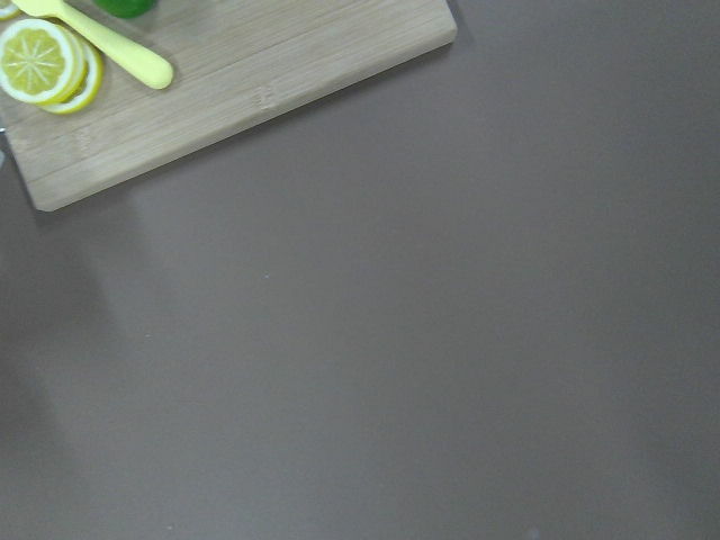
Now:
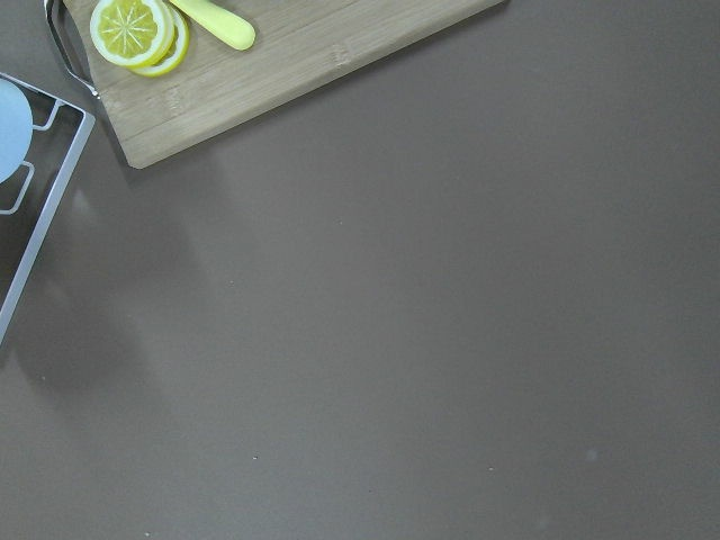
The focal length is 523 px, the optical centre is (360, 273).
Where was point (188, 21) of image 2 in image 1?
[101, 56]
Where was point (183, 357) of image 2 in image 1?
[92, 414]
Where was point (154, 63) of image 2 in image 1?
[63, 100]
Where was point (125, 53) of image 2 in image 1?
[30, 89]
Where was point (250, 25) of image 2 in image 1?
[167, 63]
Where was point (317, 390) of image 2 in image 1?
[235, 454]
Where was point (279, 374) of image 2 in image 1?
[194, 435]
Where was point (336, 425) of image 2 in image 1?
[254, 492]
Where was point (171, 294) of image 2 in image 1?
[80, 346]
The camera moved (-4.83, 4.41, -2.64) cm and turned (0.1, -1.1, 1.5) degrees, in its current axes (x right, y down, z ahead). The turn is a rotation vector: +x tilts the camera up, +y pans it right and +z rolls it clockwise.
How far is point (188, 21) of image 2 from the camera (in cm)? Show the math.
Same point in image 1: (101, 56)
Lens distortion: small
Without the rotation = (101, 56) rotated by (-0.1, 1.1, -1.5) degrees = (108, 66)
Shift in x = 108 − 188 = -80 px
Pixels from centre = 108 − 360 = -252 px
Depth = (focal length × move right − pixels from centre × move ahead) / shift = (523 × (-4.83) − (-252) × (-2.64)) / (-80) = (-2526.09 − 665.28) / (-80) = -3191.37 / (-80) = 39.9 cm
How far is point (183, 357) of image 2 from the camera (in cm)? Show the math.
Same point in image 1: (92, 414)
Lens distortion: small
Without the rotation = (92, 414) rotated by (-0.1, 1.1, -1.5) degrees = (108, 420)
Shift in x = 108 − 183 = -75 px
Pixels from centre = 108 − 360 = -252 px
Depth = (focal length × move right − pixels from centre × move ahead) / shift = (523 × (-4.83) − (-252) × (-2.64)) / (-75) = (-2526.09 − 665.28) / (-75) = -3191.37 / (-75) = 42.6 cm
